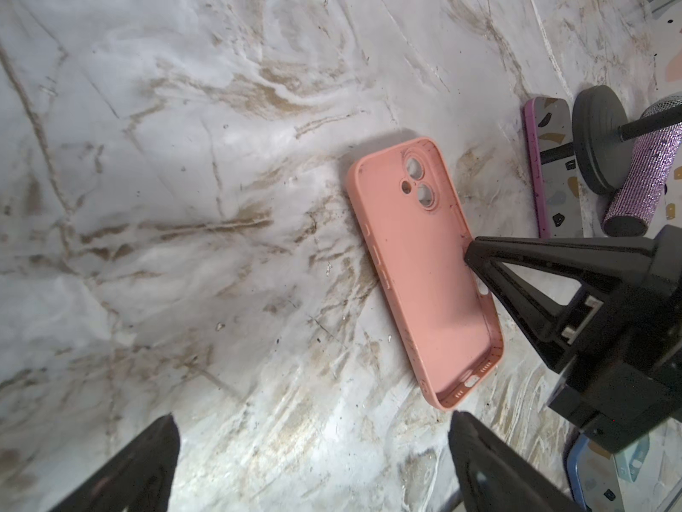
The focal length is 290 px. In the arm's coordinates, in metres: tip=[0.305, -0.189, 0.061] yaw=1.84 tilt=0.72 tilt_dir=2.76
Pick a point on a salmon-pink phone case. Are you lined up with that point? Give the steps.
Salmon-pink phone case: at (412, 221)
Where the gripper would land if it went straight down: (259, 390)
Gap right in the picture ≈ 0.098 m
Gap up in the picture ≈ 0.087 m
Picture right, in the arm's axes = (cos(yaw), sin(yaw)) = (cos(1.84), sin(1.84)) = (-0.266, 0.964)
Picture up, in the arm's axes = (-sin(yaw), cos(yaw)) = (-0.964, -0.266)
Move = gap right × picture right + gap up × picture up = 0.098 × (-0.266, 0.964) + 0.087 × (-0.964, -0.266) = (-0.110, 0.071) m
Target = tip + move = (0.305, -0.189) + (-0.110, 0.071) = (0.195, -0.118) m
Distance to move = √((-0.110)² + 0.071²) = 0.131 m
Lined up (within 0.02 m)? 0.131 ≥ 0.02, so no
